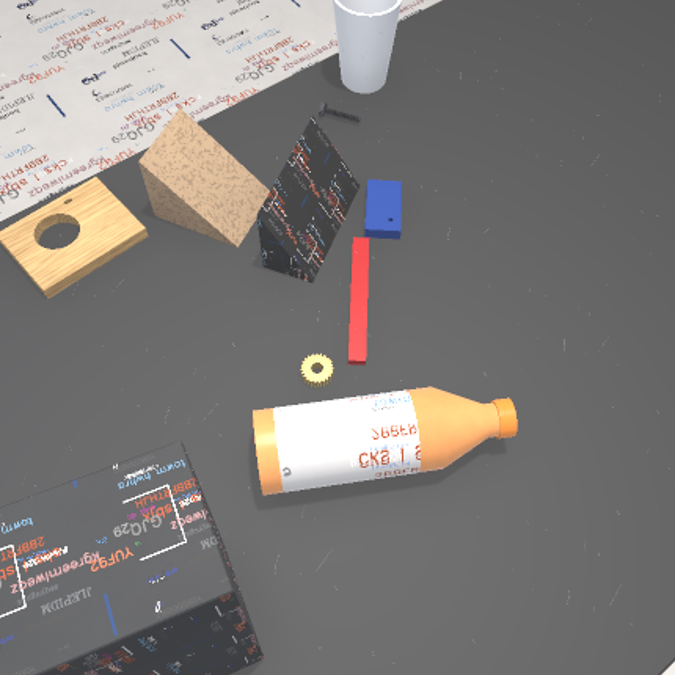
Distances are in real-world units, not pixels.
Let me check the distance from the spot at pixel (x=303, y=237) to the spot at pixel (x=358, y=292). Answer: 69 mm.
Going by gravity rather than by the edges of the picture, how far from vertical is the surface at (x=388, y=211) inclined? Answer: 89°.
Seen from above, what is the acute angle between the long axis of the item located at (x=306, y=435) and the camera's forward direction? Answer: 81°.
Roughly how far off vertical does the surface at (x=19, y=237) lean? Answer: 90°.
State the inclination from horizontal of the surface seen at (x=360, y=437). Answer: 21°.
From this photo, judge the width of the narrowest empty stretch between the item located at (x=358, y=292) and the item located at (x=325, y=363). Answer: 14 mm.
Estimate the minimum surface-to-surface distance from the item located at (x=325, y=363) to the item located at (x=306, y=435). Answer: 35 mm.
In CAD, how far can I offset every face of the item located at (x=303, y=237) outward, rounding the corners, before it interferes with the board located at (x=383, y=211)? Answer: 7 mm.
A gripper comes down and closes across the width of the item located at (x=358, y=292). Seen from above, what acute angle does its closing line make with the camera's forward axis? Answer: 88°.
